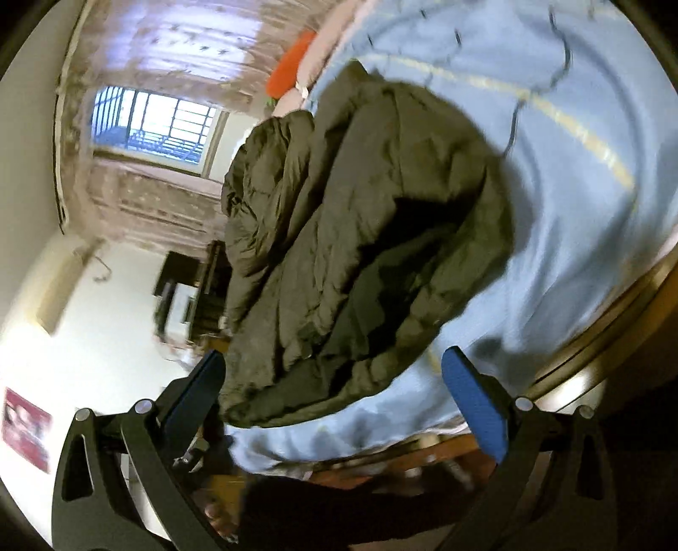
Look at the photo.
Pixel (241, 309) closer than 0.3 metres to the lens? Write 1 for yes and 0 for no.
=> 0
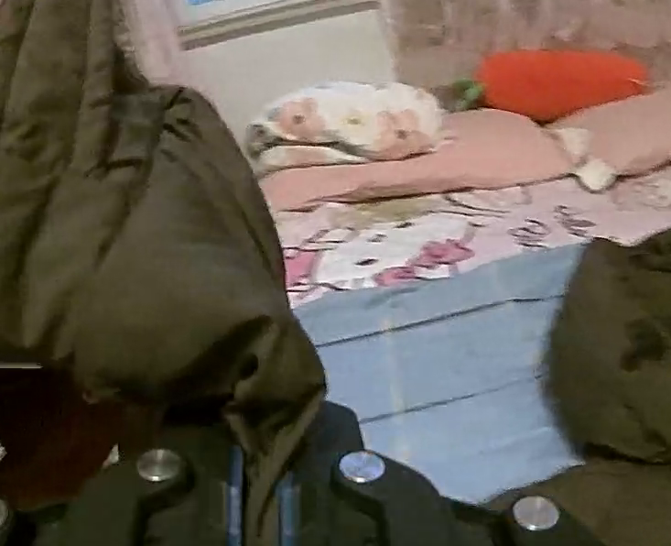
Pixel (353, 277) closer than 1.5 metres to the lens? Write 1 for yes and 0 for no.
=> 1
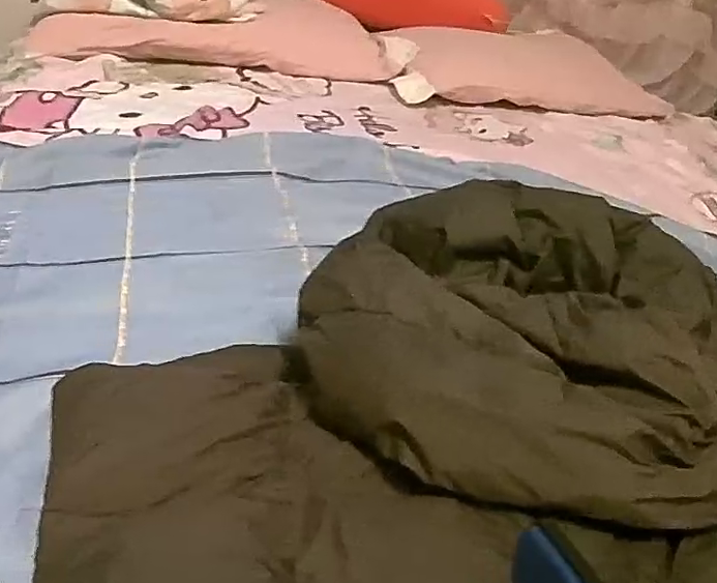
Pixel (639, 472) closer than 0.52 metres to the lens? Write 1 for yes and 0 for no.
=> 1
